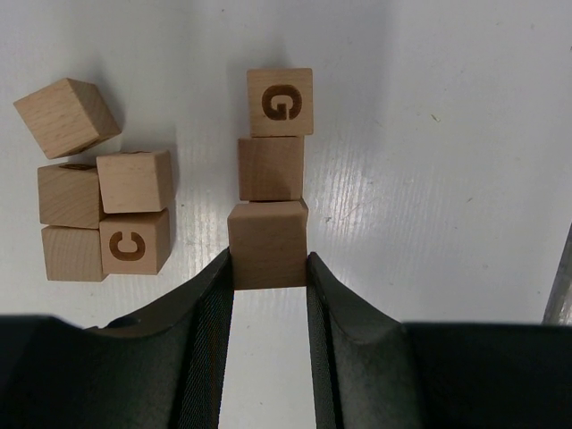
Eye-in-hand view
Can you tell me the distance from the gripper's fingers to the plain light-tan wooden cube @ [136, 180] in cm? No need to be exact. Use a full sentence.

The plain light-tan wooden cube @ [136, 180] sits 8 cm from the gripper's fingertips.

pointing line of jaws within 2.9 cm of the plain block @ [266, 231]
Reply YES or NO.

YES.

